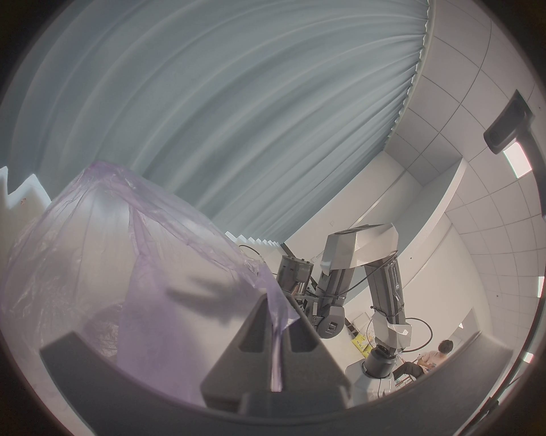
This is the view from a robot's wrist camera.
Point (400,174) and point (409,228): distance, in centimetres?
About 132.4 centimetres.

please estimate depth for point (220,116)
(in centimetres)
43.8 centimetres, roughly.

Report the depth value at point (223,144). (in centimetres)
It's roughly 58.9 centimetres from the lens.

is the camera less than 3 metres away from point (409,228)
Yes

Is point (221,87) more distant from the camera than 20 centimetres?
Yes

